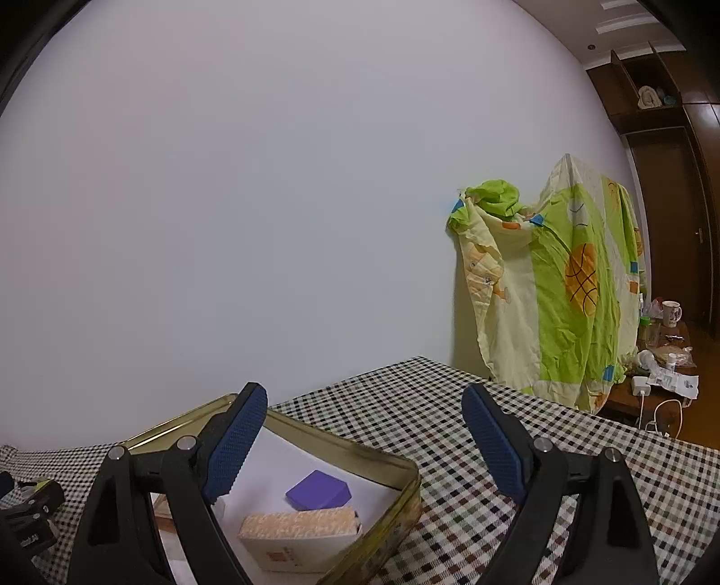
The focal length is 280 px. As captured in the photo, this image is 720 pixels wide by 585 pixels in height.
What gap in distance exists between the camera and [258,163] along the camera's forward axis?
35.5cm

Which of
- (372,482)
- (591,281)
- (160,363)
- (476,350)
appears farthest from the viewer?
(476,350)

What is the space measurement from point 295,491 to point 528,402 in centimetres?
27.1

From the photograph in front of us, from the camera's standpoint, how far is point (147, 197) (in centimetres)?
28.9

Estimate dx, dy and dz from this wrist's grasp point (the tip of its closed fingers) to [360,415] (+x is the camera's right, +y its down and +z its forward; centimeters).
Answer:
(-0.5, 10.0, 21.0)

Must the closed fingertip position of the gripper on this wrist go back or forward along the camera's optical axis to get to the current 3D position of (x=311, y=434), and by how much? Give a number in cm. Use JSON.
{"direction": "forward", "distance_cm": 11.4}

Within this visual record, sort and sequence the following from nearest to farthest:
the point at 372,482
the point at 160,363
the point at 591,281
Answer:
1. the point at 372,482
2. the point at 160,363
3. the point at 591,281

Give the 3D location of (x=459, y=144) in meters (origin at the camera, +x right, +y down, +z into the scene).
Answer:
(0.212, -0.365, 0.510)

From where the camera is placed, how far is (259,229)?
0.373 m

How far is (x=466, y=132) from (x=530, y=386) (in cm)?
58.4

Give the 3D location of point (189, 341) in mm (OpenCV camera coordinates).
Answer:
(-252, 47, 343)

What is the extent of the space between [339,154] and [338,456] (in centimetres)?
43.1

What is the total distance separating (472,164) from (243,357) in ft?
1.971

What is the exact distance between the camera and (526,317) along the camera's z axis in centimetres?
48.9

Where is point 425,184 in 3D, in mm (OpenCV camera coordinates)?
(119, -239, 484)

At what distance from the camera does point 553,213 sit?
444mm

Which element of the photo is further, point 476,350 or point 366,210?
point 476,350

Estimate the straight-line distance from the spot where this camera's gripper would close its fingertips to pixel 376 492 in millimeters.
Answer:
133

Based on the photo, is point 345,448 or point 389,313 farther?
point 389,313

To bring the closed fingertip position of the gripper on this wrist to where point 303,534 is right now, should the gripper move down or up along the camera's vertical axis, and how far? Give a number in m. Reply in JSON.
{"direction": "down", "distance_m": 0.094}

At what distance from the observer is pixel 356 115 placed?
16.02 inches

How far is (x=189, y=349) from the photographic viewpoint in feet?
1.128

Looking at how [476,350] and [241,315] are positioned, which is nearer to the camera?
[241,315]

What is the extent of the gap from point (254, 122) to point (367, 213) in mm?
247

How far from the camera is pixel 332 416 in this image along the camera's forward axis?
348mm

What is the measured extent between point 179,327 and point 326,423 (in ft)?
0.814

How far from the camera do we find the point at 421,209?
0.486m
